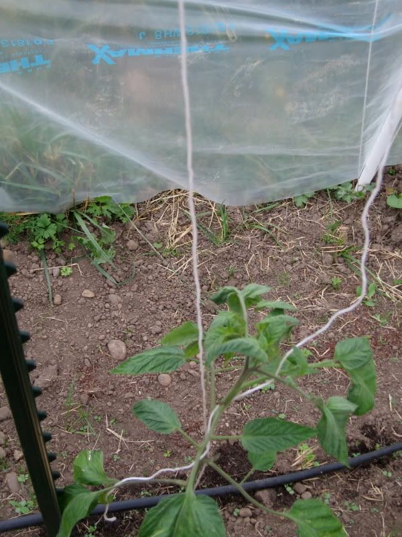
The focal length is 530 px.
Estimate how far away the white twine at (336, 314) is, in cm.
80.0
